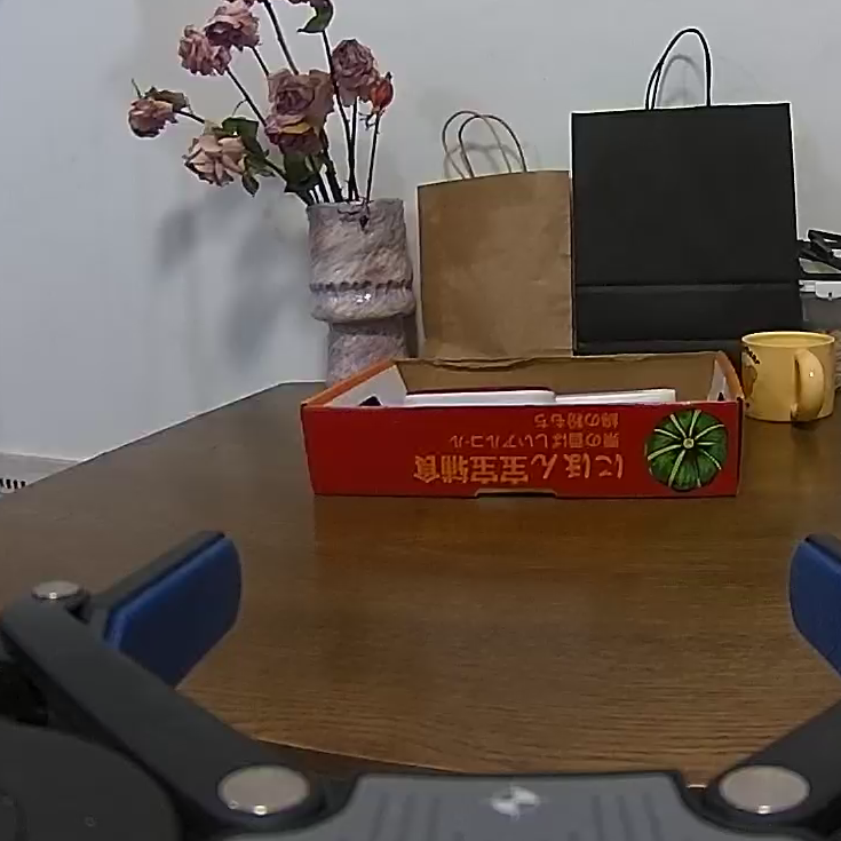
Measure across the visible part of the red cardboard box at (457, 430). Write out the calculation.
Real size ~ 32.5 cm
Edges: (304, 434), (741, 423)
Apparent size = sqrt((741 - 304)**2 + (434 - 423)**2) = 437 px
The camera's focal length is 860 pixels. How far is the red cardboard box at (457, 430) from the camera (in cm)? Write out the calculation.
Depth = focal length * real size / apparent size = 860 * 32.5 / 437 = 64.0 cm
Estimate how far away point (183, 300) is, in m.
1.243
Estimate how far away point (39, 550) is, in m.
0.520
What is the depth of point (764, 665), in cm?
35.9
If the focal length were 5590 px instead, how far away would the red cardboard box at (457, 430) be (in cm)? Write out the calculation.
Depth = focal length * real size / apparent size = 5590 * 32.5 / 437 = 415.7 cm
